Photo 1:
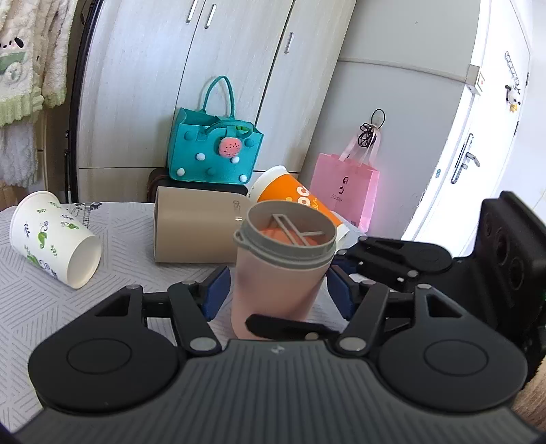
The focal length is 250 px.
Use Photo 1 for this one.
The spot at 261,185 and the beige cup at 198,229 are 5.5 inches apart.
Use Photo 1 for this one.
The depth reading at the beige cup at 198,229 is 8.8 inches.
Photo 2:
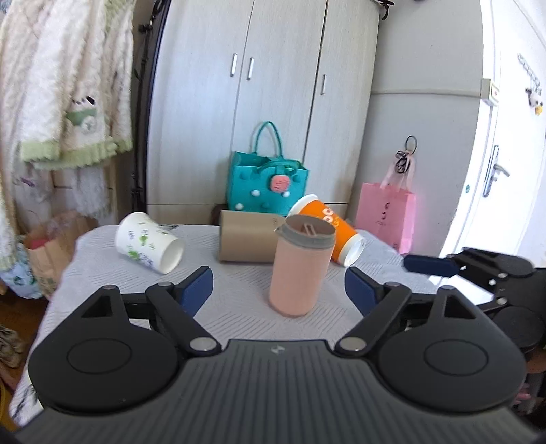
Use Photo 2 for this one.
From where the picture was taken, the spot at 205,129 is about 37.7 inches away.
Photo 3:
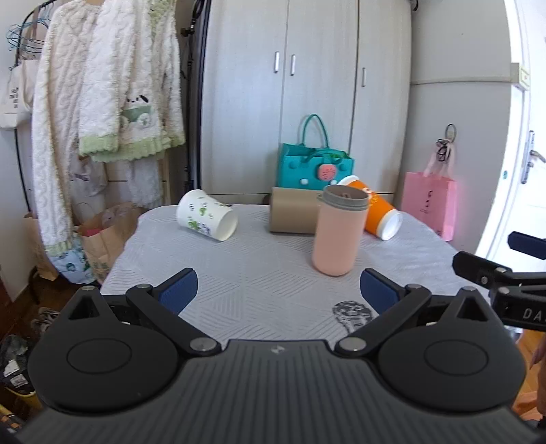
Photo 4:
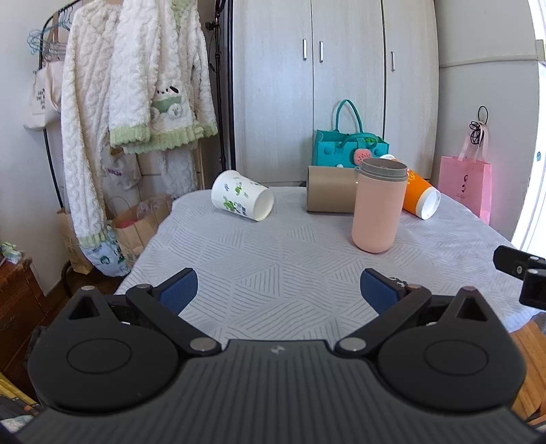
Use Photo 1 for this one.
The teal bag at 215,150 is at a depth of 30.4 inches.
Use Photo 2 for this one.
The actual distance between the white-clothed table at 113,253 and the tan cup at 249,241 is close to 8.4 inches.
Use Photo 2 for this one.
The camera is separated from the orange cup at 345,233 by 16.4 inches.
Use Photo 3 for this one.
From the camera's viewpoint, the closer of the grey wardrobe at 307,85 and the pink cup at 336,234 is the pink cup.
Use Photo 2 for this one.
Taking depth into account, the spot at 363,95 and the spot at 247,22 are 27.4 inches apart.
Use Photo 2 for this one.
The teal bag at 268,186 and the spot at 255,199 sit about 2.8 inches from each other.
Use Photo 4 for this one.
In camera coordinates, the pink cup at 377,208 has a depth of 11.1 inches.
